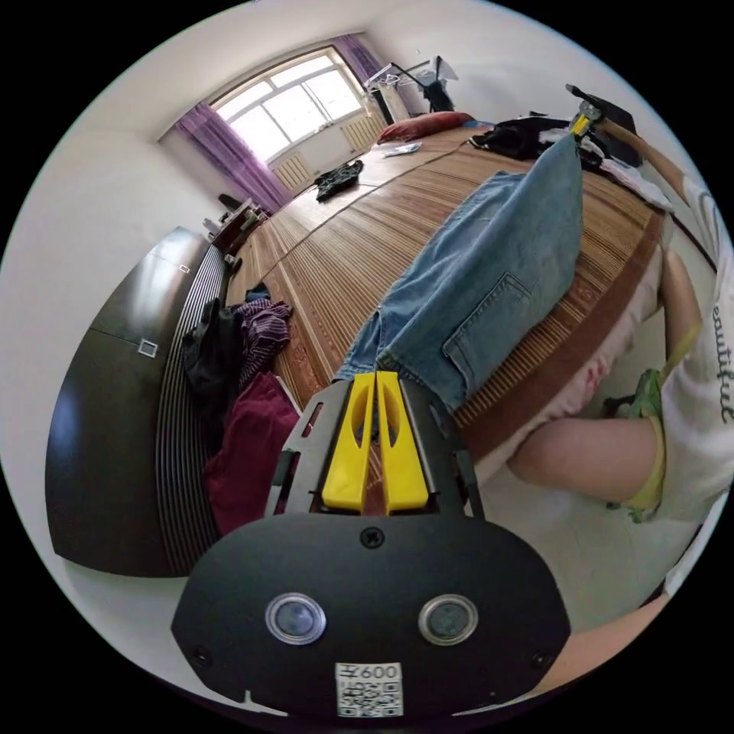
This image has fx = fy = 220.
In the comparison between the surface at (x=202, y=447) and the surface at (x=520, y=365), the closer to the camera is the surface at (x=520, y=365).
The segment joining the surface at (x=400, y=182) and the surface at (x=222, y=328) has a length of 1396 mm.
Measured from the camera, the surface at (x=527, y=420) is 445 mm away.
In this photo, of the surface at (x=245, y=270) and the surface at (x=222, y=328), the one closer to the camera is the surface at (x=222, y=328).
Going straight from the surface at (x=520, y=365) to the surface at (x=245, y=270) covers 2073 mm.
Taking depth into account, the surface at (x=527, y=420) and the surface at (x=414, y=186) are 1382 mm apart.
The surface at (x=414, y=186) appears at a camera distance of 1006 mm.
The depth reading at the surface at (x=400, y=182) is 1089 mm.
